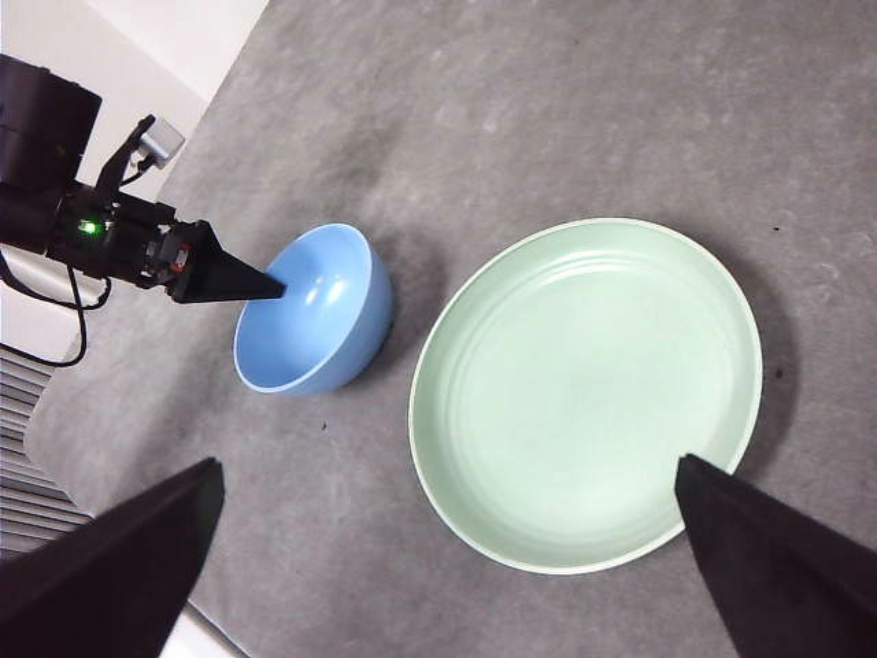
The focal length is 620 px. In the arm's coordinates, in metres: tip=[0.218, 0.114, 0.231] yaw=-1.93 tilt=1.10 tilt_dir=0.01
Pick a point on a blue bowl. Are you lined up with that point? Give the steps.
Blue bowl: at (322, 322)
Where the gripper would land if lowered straight down: (732, 628)
Error right in the picture ≈ -0.245 m
Error up in the picture ≈ 0.236 m
Picture right, in the arm's axes = (cos(yaw), sin(yaw)) = (cos(-1.93), sin(-1.93)) = (-0.352, -0.936)
Picture up, in the arm's axes = (-sin(yaw), cos(yaw)) = (0.936, -0.352)
Move = error right * picture right + error up * picture up = -0.245 * (-0.352, -0.936) + 0.236 * (0.936, -0.352) = (0.307, 0.146) m
New position = tip + move = (0.218, 0.114) + (0.307, 0.146) = (0.525, 0.260) m
Length of the move = sqrt(0.307^2 + 0.146^2) = 0.340 m
Lined up (within 0.02 m)? 0.340 >= 0.02, so no
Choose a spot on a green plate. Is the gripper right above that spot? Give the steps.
Green plate: at (588, 391)
Where the gripper would land if lowered straight down: (732, 628)
Error right in the picture ≈ -0.042 m
Error up in the picture ≈ 0.121 m
Picture right, in the arm's axes = (cos(yaw), sin(yaw)) = (cos(-1.93), sin(-1.93)) = (-0.352, -0.936)
Picture up, in the arm's axes = (-sin(yaw), cos(yaw)) = (0.936, -0.352)
Move = error right * picture right + error up * picture up = -0.042 * (-0.352, -0.936) + 0.121 * (0.936, -0.352) = (0.128, -0.003) m
New position = tip + move = (0.218, 0.114) + (0.128, -0.003) = (0.346, 0.111) m
Length of the move = sqrt(0.128^2 + (-0.003)^2) = 0.128 m
Lined up (within 0.02 m)? 0.128 >= 0.02, so no
